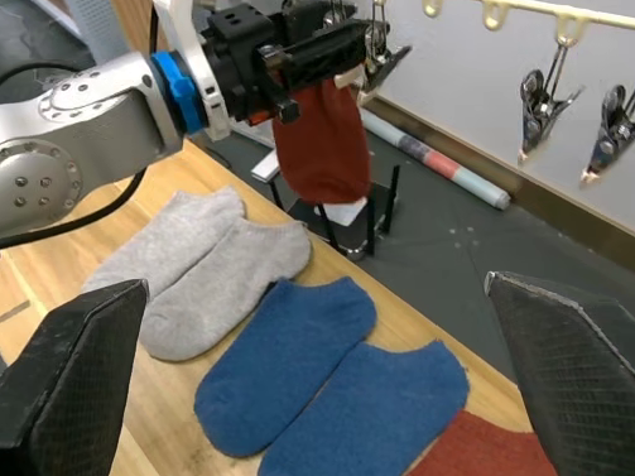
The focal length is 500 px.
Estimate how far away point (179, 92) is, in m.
0.252
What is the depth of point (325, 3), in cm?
27.6
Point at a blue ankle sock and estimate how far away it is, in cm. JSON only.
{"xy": [279, 361], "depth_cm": 38.1}
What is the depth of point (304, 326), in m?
0.395
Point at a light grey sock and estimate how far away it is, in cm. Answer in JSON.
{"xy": [192, 316], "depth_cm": 41.9}
